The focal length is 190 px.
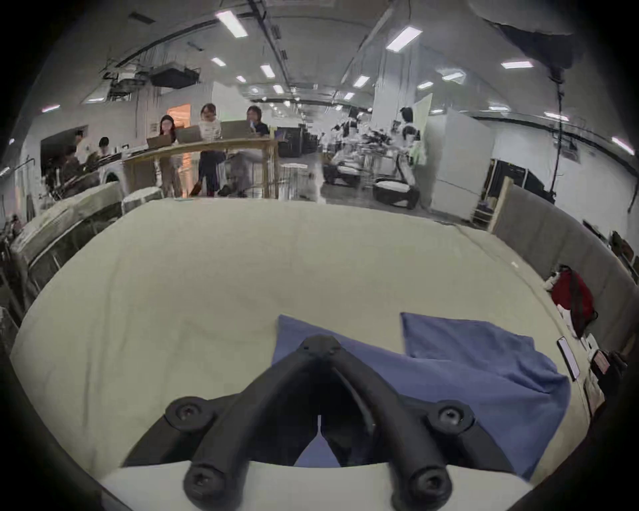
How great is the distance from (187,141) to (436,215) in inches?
135.77

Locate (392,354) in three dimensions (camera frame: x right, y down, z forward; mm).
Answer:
(103, 139, 232)

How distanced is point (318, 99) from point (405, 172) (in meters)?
5.887

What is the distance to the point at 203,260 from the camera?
36.2 cm

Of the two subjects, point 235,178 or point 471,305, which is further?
point 235,178

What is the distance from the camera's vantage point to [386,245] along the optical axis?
0.515 meters

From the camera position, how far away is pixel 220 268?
0.348 meters

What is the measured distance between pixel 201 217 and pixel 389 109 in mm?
5806

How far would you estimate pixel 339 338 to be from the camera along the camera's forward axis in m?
0.252

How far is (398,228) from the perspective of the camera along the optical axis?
643 mm

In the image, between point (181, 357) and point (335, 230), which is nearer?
point (181, 357)

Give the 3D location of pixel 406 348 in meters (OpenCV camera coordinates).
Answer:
(0.127, 0.136, 0.241)

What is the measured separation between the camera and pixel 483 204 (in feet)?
8.589

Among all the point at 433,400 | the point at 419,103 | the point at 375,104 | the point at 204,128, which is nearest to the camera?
the point at 433,400

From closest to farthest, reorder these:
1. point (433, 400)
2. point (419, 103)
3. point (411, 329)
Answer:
point (433, 400)
point (411, 329)
point (419, 103)

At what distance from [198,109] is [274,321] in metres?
7.168

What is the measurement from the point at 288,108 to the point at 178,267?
799.3 cm

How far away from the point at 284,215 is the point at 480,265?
0.697 m

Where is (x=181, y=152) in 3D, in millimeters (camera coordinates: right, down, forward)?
(-1181, -889, 1176)

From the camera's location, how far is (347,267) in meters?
0.404

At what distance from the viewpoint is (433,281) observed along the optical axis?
394 millimetres

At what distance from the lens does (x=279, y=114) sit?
19.457 ft

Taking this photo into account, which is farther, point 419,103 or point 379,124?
point 379,124
